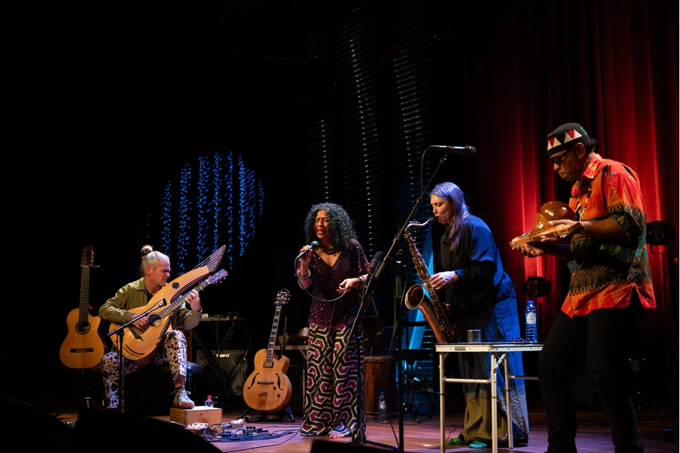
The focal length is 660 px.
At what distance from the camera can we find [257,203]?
30.6 feet

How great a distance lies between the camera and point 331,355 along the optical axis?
477 cm

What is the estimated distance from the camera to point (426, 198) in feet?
25.3

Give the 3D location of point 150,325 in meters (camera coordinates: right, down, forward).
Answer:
(-1.62, 0.85, 5.68)

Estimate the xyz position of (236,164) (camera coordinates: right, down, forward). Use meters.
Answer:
(-1.46, -0.87, 9.34)

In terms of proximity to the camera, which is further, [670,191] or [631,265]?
[670,191]

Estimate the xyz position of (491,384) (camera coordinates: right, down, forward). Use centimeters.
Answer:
(81, 84, 355)

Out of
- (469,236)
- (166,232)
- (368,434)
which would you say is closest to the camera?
(469,236)

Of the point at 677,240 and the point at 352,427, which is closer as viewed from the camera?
the point at 352,427

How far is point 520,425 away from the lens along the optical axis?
413 cm

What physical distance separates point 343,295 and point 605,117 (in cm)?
321

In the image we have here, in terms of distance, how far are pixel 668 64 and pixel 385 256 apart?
11.8 feet

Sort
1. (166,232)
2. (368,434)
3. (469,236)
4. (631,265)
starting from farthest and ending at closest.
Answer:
(166,232)
(368,434)
(469,236)
(631,265)

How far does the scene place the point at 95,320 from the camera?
620 centimetres

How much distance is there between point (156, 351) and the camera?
5.67 meters

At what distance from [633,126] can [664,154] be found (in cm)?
38

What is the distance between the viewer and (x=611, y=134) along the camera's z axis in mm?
6035

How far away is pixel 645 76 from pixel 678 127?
560mm

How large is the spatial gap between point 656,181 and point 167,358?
4499mm

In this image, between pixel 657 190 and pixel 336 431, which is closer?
pixel 336 431

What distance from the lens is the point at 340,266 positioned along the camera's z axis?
189 inches

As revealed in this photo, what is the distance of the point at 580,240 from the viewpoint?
10.2ft

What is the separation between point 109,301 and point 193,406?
4.22 ft
